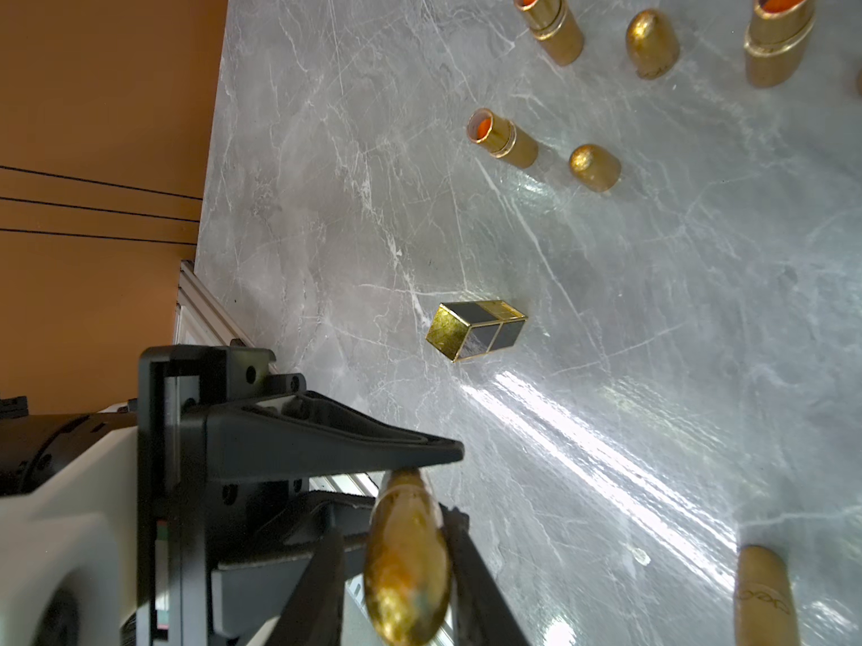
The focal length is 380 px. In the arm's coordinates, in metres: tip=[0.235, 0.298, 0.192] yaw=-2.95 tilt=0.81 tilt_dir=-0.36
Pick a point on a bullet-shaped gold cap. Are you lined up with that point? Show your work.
Bullet-shaped gold cap: pixel (651, 36)
Going straight down, the gripper lands at: (599, 404)
Gap right in the picture ≈ 0.024 m
Gap up in the picture ≈ 0.171 m
Picture right, in the arm's axes = (cos(yaw), sin(yaw)) = (cos(-2.95), sin(-2.95)) = (-0.982, -0.190)
Picture up, in the arm's axes = (-sin(yaw), cos(yaw)) = (0.190, -0.982)
Move = gap right × picture right + gap up × picture up = 0.024 × (-0.982, -0.190) + 0.171 × (0.190, -0.982) = (0.009, -0.172) m
Goal = tip + move = (0.235, 0.298) + (0.009, -0.172) = (0.244, 0.126) m
Length of the move = √(0.009² + (-0.172)²) = 0.172 m
Lined up (within 0.02 m)? 0.172 ≥ 0.02, so no
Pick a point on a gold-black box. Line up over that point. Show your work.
Gold-black box: pixel (473, 329)
Going straight down, the gripper lands at: (599, 404)
Gap right in the picture ≈ -0.045 m
Gap up in the picture ≈ 0.043 m
Picture right, in the arm's axes = (cos(yaw), sin(yaw)) = (cos(-2.95), sin(-2.95)) = (-0.982, -0.190)
Picture up, in the arm's axes = (-sin(yaw), cos(yaw)) = (0.190, -0.982)
Move = gap right × picture right + gap up × picture up = -0.045 × (-0.982, -0.190) + 0.043 × (0.190, -0.982) = (0.052, -0.034) m
Goal = tip + move = (0.235, 0.298) + (0.052, -0.034) = (0.287, 0.264) m
Length of the move = √(0.052² + (-0.034)²) = 0.062 m
Lined up before the move (within 0.02 m)? 0.062 ≥ 0.02, so no
